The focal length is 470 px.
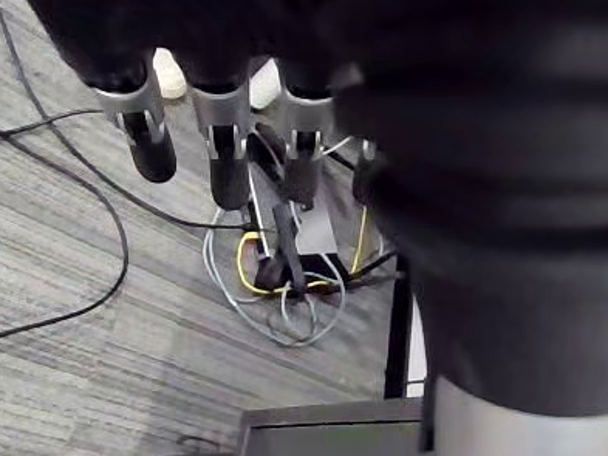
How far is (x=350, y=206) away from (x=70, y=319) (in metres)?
0.623

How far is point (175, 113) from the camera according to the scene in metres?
0.814

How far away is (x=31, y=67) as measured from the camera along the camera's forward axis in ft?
2.217

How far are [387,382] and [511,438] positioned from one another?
0.896 meters

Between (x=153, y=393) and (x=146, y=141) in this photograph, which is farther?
(x=153, y=393)

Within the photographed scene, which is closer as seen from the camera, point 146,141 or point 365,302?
point 146,141

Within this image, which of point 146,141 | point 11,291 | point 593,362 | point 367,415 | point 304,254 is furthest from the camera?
point 304,254

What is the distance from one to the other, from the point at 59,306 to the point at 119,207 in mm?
172

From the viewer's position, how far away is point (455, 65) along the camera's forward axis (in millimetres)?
47

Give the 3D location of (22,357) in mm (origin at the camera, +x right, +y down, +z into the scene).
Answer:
(-343, 158, 541)

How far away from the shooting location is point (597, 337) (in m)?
0.052

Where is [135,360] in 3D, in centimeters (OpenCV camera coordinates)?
(-23.6, 18.7, 62.6)

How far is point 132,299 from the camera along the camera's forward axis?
2.138 ft

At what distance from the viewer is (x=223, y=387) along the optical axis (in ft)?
2.292

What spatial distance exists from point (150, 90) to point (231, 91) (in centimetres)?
1.9

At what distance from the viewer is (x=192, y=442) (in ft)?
2.097

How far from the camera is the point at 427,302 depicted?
0.207 feet

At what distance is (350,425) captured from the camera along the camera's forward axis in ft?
1.079

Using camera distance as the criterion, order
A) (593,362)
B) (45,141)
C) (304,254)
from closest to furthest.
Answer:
(593,362) → (45,141) → (304,254)

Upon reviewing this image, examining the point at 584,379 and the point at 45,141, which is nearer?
the point at 584,379

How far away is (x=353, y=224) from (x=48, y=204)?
59.5 cm

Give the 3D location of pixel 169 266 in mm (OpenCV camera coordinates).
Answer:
(-209, 61, 707)
